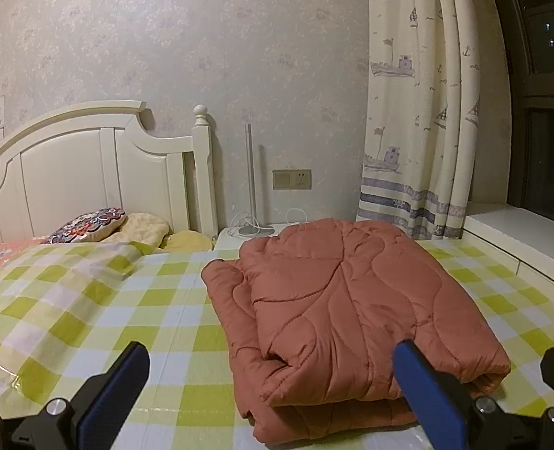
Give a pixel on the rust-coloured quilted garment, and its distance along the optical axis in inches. column 348, row 310, 9.5 in
